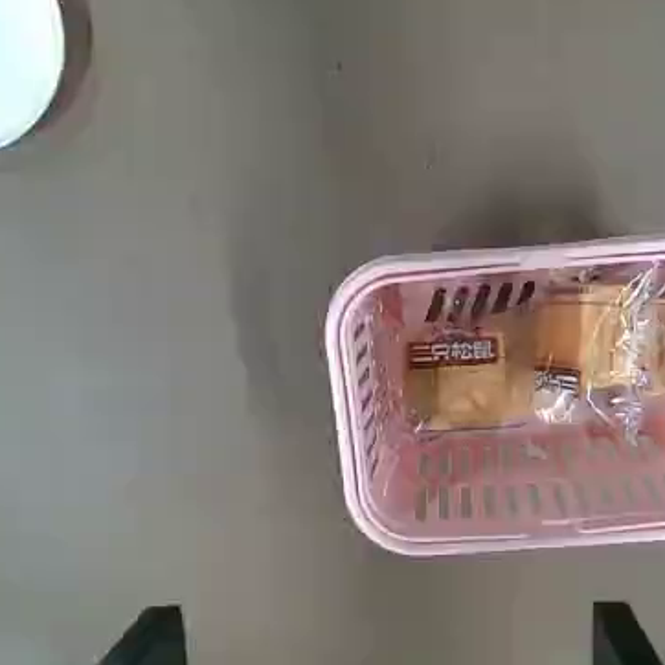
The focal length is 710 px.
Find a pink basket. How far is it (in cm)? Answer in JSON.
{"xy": [524, 485], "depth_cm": 54.0}
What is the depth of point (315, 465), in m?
0.63
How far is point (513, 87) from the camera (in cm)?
54.5
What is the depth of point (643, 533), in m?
0.48
